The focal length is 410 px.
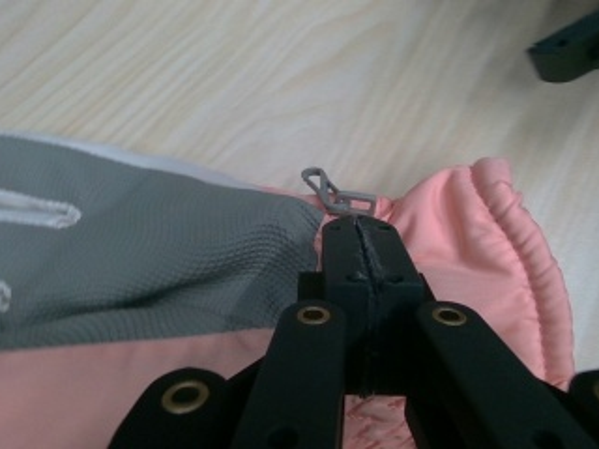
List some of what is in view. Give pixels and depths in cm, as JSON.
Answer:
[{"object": "grey palm", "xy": [111, 251], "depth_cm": 13.4}, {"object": "small grey clip", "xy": [336, 193], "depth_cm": 15.2}]

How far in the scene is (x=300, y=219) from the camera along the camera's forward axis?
0.14 m

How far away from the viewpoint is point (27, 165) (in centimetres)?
15.1

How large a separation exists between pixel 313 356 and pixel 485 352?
1.05 inches

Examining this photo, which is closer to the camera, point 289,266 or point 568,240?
point 289,266

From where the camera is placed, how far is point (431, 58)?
188 millimetres

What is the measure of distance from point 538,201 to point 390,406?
0.381ft

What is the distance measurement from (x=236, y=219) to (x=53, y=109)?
0.327ft

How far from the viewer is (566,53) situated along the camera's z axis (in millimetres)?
139

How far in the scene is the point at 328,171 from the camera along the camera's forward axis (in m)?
0.16

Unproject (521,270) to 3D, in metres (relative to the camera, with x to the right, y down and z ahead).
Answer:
(0.067, 0.014, 0.118)

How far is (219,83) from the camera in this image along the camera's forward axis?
178 millimetres

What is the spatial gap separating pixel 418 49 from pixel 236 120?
0.09m

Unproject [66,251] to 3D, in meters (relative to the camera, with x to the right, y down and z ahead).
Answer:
(-0.076, 0.009, 0.136)

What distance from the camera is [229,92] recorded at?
6.95 inches

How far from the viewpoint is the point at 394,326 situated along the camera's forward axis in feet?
0.26

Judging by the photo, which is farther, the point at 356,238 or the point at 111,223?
the point at 111,223

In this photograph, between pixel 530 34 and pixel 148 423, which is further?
pixel 530 34
